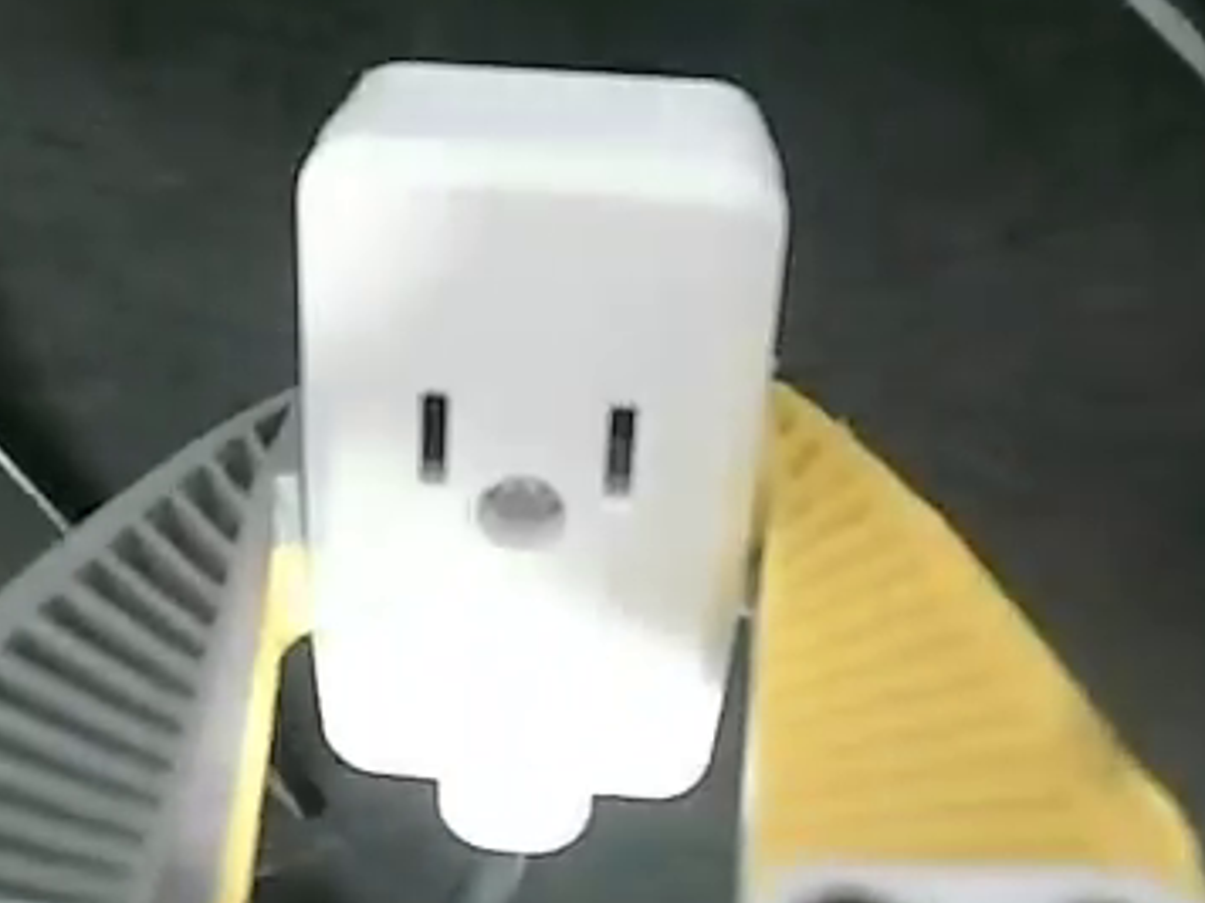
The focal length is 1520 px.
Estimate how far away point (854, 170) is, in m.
0.166
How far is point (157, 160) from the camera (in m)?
0.181
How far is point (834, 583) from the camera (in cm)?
11.2
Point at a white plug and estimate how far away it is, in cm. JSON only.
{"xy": [539, 248], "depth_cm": 11.0}
